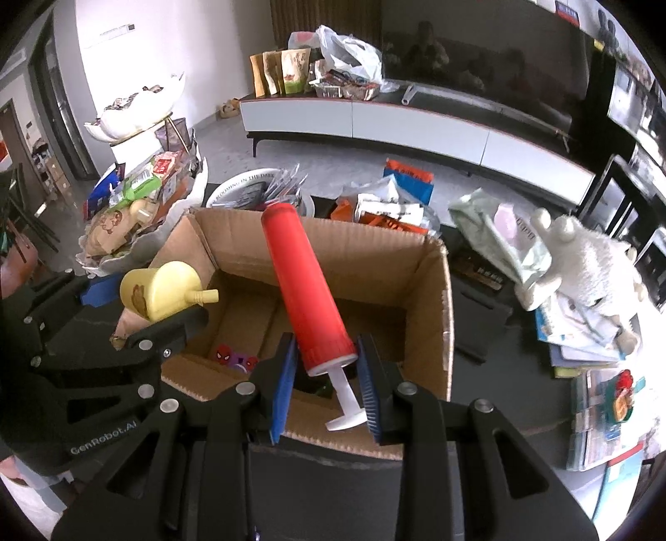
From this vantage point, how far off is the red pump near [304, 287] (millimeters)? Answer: 122 millimeters
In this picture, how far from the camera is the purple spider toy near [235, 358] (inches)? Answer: 9.9 inches
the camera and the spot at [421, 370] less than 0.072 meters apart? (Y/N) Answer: N
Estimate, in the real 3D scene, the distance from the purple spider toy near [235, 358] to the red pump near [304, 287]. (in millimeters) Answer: 178 millimeters
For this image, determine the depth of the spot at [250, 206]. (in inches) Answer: 14.1 inches
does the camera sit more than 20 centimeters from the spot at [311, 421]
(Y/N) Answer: N
